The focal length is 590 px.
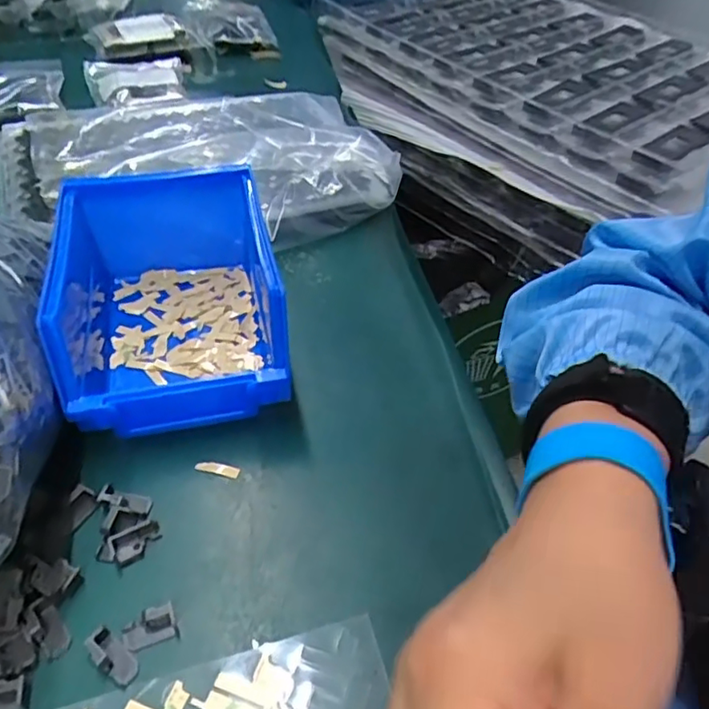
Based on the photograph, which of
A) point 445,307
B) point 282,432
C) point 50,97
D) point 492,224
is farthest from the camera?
point 445,307

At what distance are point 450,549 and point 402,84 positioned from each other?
1.695ft

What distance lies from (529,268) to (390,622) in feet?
1.42

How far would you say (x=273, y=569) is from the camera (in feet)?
0.85

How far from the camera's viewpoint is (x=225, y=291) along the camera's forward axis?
0.37 meters

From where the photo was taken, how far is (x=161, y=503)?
0.28m

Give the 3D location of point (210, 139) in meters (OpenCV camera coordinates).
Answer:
(-0.112, -0.168, 0.462)

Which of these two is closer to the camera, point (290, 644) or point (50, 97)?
point (290, 644)

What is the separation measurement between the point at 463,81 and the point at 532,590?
537mm

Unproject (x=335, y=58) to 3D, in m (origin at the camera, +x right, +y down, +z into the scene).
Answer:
(-0.022, -0.346, 0.692)

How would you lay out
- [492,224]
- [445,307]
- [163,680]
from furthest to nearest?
[445,307]
[492,224]
[163,680]

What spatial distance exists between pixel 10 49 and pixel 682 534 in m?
0.76

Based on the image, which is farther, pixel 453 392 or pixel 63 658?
pixel 453 392

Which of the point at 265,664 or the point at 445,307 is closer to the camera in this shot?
the point at 265,664

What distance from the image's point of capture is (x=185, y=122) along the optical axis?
18.83 inches

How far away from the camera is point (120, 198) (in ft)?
1.11

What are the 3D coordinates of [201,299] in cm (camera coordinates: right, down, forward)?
(-9.3, -3.4, 36.2)

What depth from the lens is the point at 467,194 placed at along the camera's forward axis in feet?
2.02

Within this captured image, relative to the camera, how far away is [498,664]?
0.450ft

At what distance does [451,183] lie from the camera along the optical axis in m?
0.63

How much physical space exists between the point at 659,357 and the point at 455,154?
0.41 meters

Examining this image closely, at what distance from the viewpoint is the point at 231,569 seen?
0.851ft

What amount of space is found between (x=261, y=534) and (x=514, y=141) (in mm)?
439
